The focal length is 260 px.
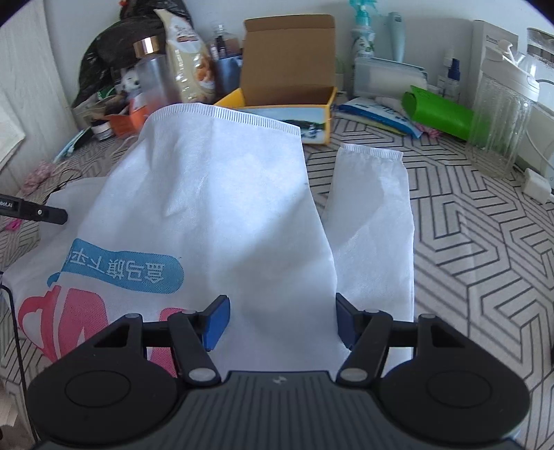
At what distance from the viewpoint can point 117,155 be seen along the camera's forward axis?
1.195 ft

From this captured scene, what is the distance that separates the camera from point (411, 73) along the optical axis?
32.1 cm

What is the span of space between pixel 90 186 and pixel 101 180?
0.02m

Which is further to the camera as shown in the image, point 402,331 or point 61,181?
point 61,181

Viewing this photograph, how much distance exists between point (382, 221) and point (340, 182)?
6.8cm

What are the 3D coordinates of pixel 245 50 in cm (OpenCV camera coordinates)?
(-5.5, -29.4, 32.0)

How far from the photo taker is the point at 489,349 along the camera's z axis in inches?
5.30

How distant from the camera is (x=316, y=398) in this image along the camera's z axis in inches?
1.86

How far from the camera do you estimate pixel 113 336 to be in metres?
0.07

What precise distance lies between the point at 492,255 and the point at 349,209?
0.15 m

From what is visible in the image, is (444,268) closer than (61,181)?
Yes

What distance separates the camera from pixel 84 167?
0.36 metres

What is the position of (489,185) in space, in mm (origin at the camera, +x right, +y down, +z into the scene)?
(282, -75, 262)

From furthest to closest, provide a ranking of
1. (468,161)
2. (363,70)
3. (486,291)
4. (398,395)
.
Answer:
(363,70)
(468,161)
(486,291)
(398,395)

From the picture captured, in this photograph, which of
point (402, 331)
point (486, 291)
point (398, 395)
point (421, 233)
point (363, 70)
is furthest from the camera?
point (363, 70)

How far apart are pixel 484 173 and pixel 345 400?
37.9 centimetres

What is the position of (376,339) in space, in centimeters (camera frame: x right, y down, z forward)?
(3.0, 3.2, 7.4)

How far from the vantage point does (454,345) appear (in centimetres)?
6.4

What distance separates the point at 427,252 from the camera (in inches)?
7.91

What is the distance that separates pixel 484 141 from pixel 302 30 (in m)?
0.31

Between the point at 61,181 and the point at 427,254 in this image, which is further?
the point at 61,181

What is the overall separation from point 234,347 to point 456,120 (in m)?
0.40

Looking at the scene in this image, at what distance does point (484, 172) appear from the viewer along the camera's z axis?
26.8 centimetres
